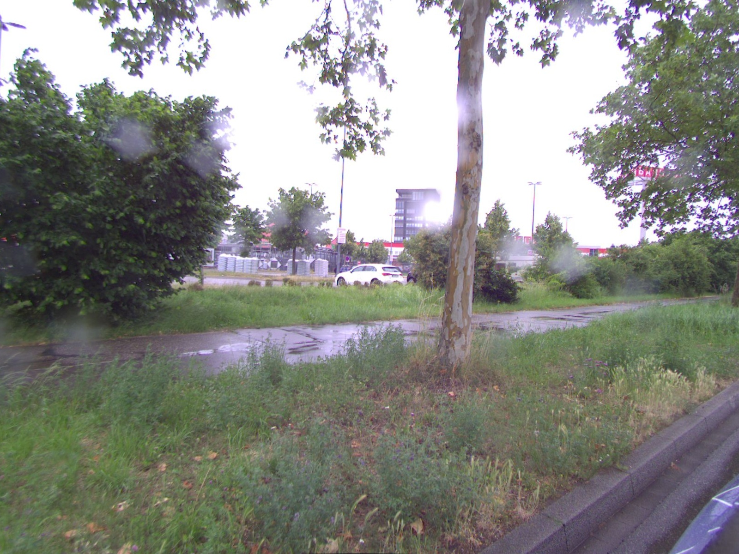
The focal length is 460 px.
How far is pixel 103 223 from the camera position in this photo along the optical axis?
28.3 feet

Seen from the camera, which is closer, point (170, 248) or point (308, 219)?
point (170, 248)

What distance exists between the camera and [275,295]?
15.3m

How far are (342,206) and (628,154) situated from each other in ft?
76.6

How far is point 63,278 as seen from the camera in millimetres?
7961

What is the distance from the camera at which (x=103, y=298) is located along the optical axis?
28.4 ft

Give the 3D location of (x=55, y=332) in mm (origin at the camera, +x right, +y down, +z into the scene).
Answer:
(-5405, 911, 7763)

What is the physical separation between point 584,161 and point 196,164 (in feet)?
39.6

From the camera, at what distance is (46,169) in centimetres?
787

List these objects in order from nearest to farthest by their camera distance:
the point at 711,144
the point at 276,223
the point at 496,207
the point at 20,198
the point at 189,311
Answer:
the point at 20,198, the point at 189,311, the point at 711,144, the point at 496,207, the point at 276,223

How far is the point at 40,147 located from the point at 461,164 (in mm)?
7594

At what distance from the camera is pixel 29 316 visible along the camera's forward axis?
8.28 m

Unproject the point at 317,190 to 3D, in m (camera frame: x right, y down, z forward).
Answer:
(-4.31, -6.75, 37.19)

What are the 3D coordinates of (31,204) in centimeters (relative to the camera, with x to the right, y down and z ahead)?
(-612, -126, 813)

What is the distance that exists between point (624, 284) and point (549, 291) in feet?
30.6

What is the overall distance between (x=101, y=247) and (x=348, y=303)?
7474 mm

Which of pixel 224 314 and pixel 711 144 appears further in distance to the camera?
pixel 711 144

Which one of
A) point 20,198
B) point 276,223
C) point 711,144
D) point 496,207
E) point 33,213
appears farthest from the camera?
point 276,223

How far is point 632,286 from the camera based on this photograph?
1110 inches

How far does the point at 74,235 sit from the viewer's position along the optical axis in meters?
7.62

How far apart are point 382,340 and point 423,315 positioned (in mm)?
1755

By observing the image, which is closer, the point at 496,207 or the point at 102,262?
the point at 102,262

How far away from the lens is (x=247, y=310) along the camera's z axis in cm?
1223
